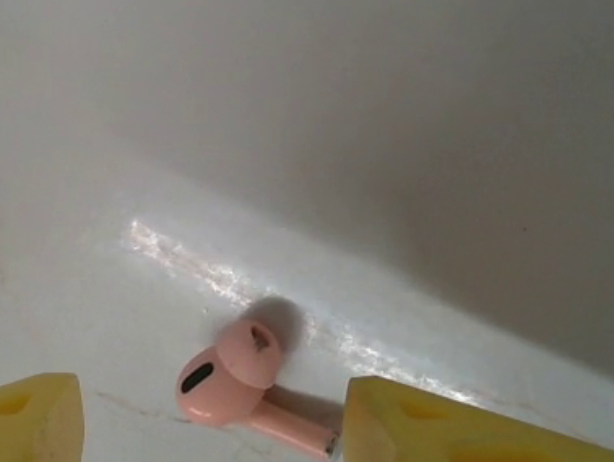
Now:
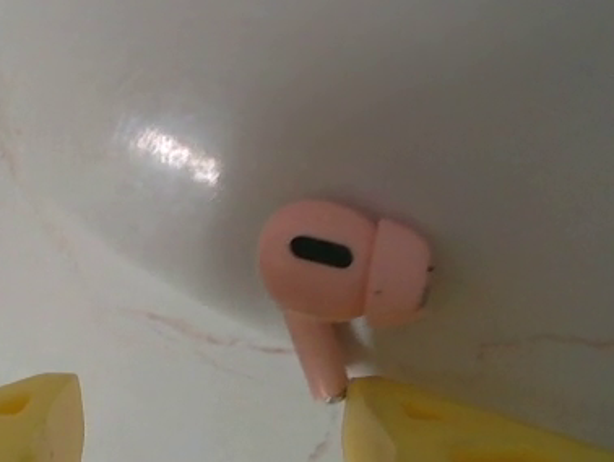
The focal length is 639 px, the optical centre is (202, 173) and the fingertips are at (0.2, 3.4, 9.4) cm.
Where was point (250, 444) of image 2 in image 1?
out of view
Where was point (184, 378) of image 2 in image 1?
[122, 443]
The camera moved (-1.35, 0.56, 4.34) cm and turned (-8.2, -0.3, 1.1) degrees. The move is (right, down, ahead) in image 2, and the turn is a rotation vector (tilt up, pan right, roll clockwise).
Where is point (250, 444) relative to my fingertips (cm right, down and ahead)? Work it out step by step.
Match in image 1: out of view, so can't triangulate
Depth by eye: about 11.3 cm
Right of the camera = (x - centre x) * depth / focal length = (250 - 202) * 11.3 / 639 = 0.8 cm
Down from the camera = (y - centre y) * depth / focal length = (444 - 173) * 11.3 / 639 = 4.8 cm
From the fingertips = (right, down, depth) - fingertips = (0.8, 4.8, 11.3) - (0.2, 3.4, 9.4) = (0.6, 1.4, 1.9) cm
Between the fingers? no
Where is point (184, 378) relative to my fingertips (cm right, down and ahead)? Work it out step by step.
Match in image 1: (122, 443)
Lens distortion: small
Corrected for the turn = (122, 443) rotated by (8.2, 0.3, -1.1) degrees = (133, 342)
Disparity in x = 133 - 184 = -51 px
Pixels from centre = 133 - 202 = -69 px
Depth = (focal length * move right - pixels from centre * move ahead) / disparity = (639 * (-1.35) - (-69) * 4.34) / (-51) = (-862.65 - (-299.46)) / (-51) = -563.19 / (-51) = 11.0 cm
Right of the camera = (x - centre x) * depth / focal length = (184 - 202) * 11.0 / 639 = -0.3 cm
Down from the camera = (y - centre y) * depth / focal length = (378 - 173) * 11.0 / 639 = 3.5 cm
From the fingertips = (right, down, depth) - fingertips = (-0.3, 3.5, 11.0) - (0.2, 3.4, 9.4) = (-0.5, 0.1, 1.6) cm
Between the fingers? maybe
